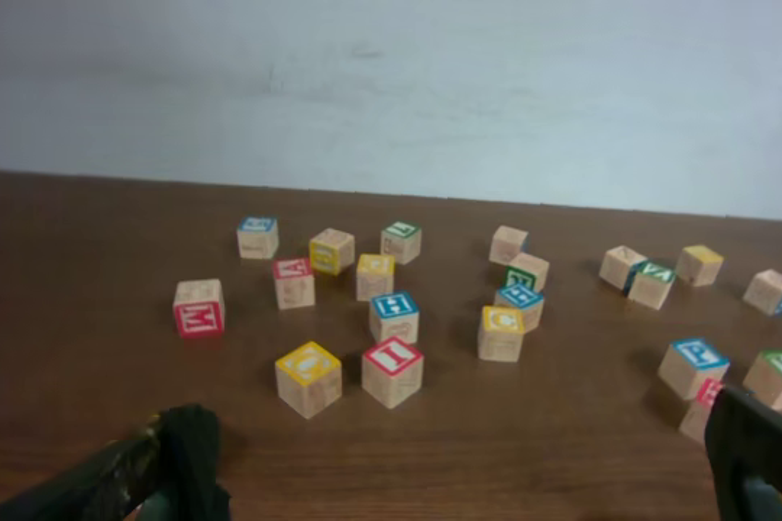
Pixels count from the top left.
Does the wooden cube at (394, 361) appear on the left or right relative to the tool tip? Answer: left
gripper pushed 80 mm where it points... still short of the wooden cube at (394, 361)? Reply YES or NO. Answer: YES
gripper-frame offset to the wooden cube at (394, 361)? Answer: left by 35 mm, down by 124 mm, forward by 180 mm
